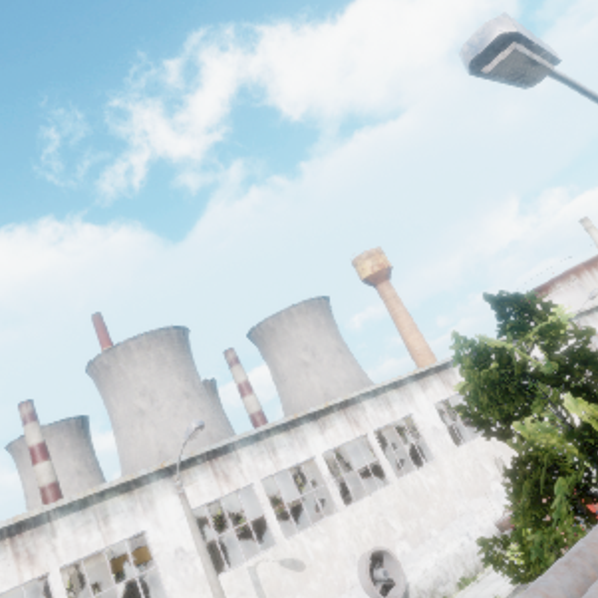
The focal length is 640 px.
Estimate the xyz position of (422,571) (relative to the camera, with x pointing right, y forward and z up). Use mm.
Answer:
(5259, 33231, -12601)

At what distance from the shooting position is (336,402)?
3426 cm

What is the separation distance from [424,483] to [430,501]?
0.87m

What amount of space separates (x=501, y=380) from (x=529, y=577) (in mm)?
3883

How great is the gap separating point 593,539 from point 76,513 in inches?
737

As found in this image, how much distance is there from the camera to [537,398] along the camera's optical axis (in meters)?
14.9

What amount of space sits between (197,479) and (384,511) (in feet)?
34.2

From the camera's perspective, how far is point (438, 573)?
111 ft

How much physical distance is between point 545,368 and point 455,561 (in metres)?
23.1

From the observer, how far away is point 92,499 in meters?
24.2

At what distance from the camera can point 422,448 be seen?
65777 mm

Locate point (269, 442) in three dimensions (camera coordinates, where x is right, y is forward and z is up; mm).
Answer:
(-1753, 30876, -6564)

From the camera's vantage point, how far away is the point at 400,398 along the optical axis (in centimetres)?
3820

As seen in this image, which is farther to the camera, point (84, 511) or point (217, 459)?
point (217, 459)

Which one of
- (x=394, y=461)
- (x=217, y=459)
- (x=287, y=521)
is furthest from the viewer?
(x=394, y=461)

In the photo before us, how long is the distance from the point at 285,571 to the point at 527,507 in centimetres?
1757

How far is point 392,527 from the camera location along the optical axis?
3331cm

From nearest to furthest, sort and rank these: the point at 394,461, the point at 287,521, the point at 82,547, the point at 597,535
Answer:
the point at 597,535 → the point at 82,547 → the point at 287,521 → the point at 394,461

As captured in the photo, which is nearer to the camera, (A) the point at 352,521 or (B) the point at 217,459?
(B) the point at 217,459

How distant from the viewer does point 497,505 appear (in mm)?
38998

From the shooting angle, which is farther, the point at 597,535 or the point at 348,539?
the point at 348,539

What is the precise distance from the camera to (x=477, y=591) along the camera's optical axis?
108ft

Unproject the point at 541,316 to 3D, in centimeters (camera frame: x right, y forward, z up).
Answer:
(458, 1376, -27)
